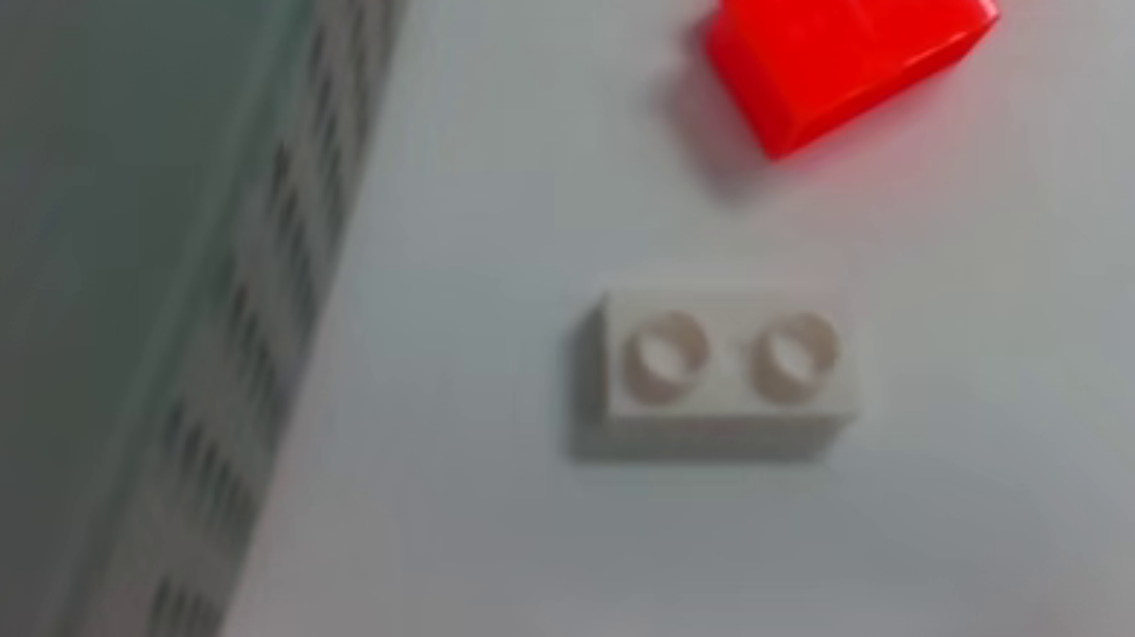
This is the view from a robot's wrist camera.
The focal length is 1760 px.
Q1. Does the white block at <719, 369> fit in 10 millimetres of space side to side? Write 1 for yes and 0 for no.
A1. 0

